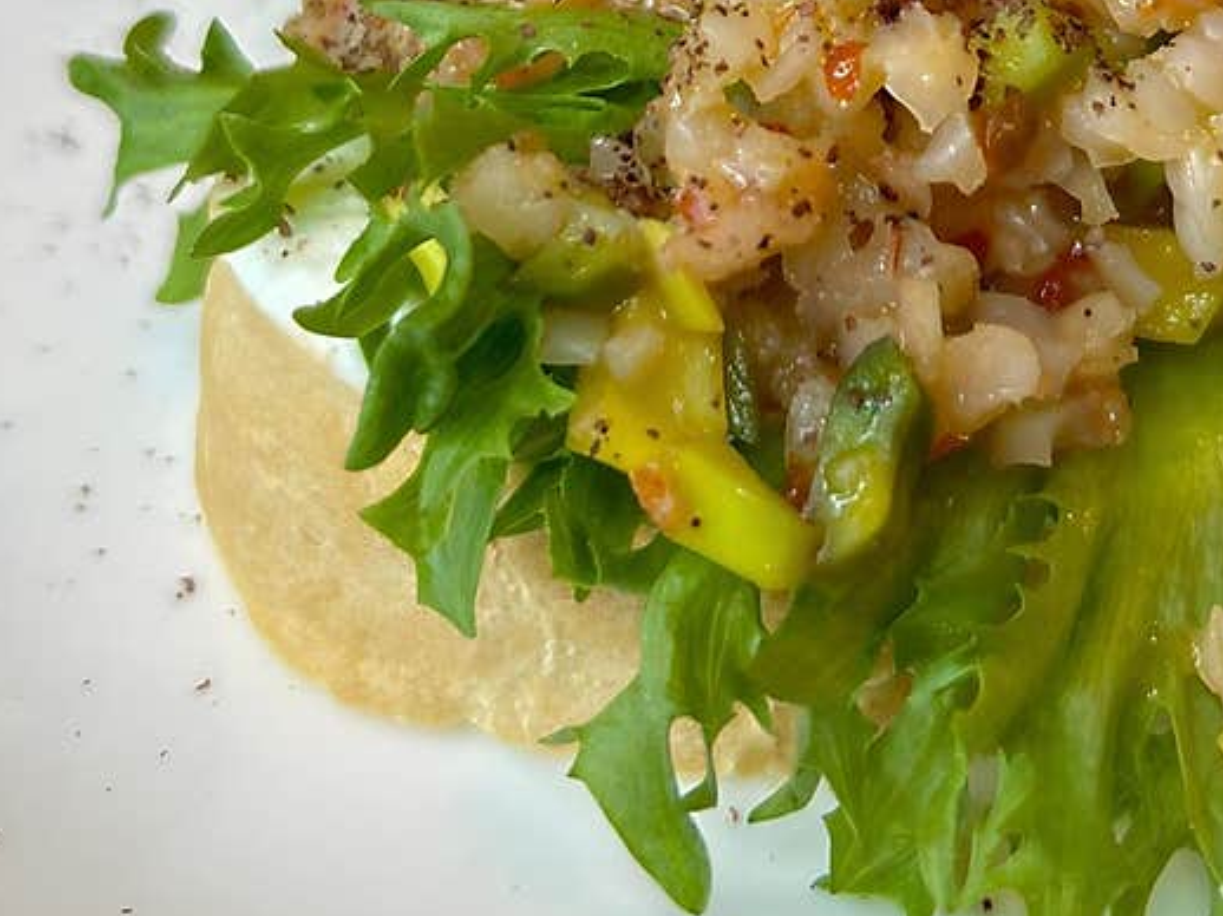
I need the actual distance from the diced yellow pepper at x=685, y=447 to the green lettuce leaf at x=1162, y=744, not the on-screen one. In mm, please.
=> 42 mm
Quick question, how long is the diced yellow pepper at x=685, y=447, in mm?
=> 24 mm
